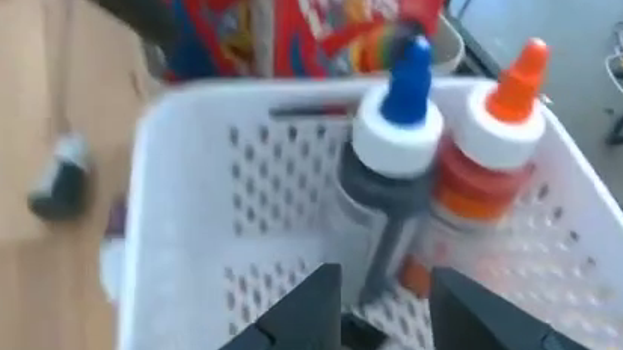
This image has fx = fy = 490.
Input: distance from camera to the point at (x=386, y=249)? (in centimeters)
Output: It's 18.1 centimeters away.
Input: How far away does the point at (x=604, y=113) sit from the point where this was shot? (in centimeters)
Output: 171.5 centimeters.
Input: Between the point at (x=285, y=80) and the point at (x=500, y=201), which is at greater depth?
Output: It would be the point at (x=285, y=80).
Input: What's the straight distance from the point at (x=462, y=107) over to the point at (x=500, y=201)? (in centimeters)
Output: They're about 3.9 centimeters apart.
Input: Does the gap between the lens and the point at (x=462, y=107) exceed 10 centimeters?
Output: Yes.
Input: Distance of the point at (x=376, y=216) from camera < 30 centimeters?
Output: Yes.
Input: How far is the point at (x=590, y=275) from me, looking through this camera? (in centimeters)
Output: Estimated at 16.9 centimeters.
